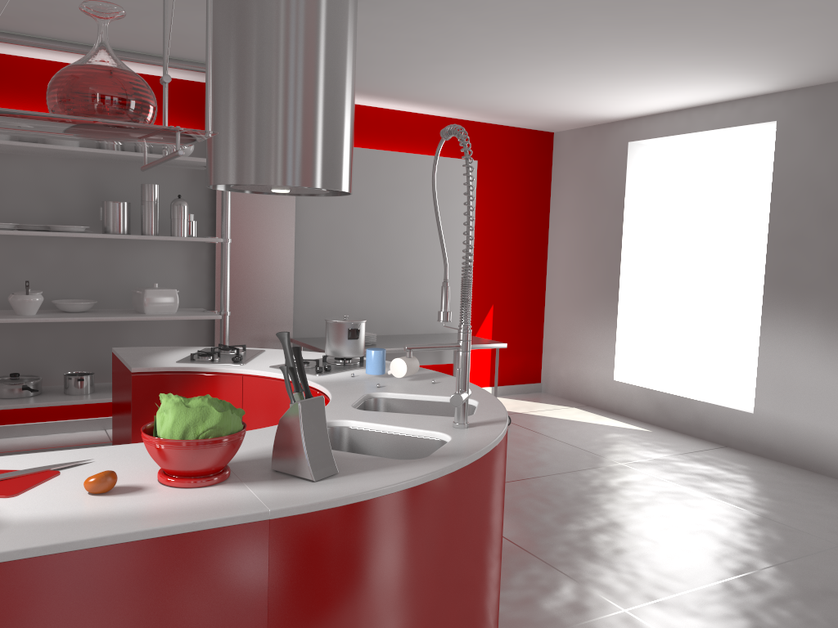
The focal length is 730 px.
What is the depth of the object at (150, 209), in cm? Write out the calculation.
Opposite edges: (150, 183), (149, 235)
Physical size ≈ 33.7 cm
Size in pixels = √((150 − 149)² + (235 − 183)²) = 52 px
Distance = focal length × physical size ÷ size in pixels = 730 × 33.7 ÷ 52 = 473.1 cm
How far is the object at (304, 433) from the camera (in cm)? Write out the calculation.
Opposite edges: (312, 397), (312, 481)
Physical size ≈ 19.9 cm
Size in pixels = 481 − 397 = 84 px
Distance = focal length × physical size ÷ size in pixels = 730 × 19.9 ÷ 84 = 172.9 cm
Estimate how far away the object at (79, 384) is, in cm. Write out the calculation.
Opposite edges: (63, 383), (94, 383)
Physical size ≈ 19.5 cm
Size in pixels = 94 − 63 = 31 px
Distance = focal length × physical size ÷ size in pixels = 730 × 19.5 ÷ 31 = 459.2 cm
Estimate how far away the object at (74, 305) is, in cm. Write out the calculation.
Opposite edges: (52, 302), (96, 302)
Physical size ≈ 28.8 cm
Size in pixels = 96 − 52 = 44 px
Distance = focal length × physical size ÷ size in pixels = 730 × 28.8 ÷ 44 = 477.8 cm
